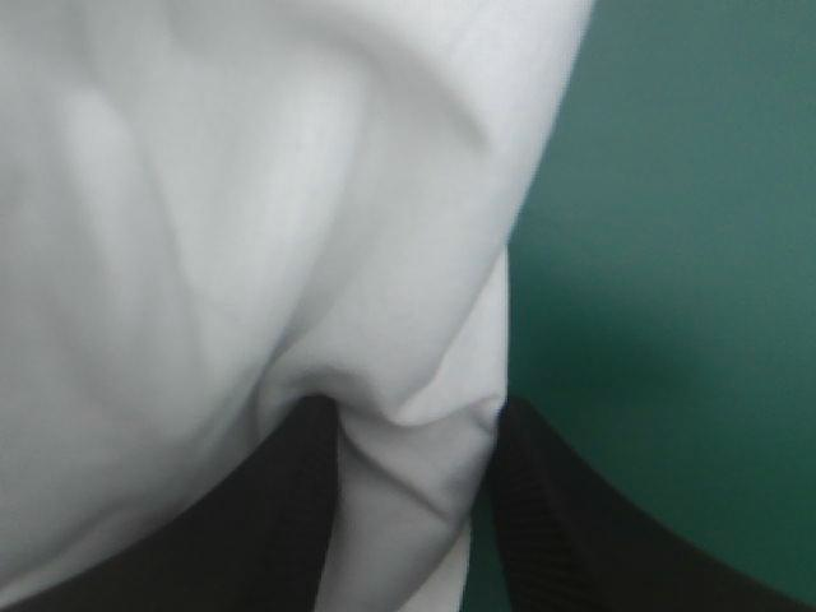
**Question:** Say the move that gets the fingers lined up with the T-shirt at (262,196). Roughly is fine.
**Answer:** 0.03 m to the left, 0.05 m up.

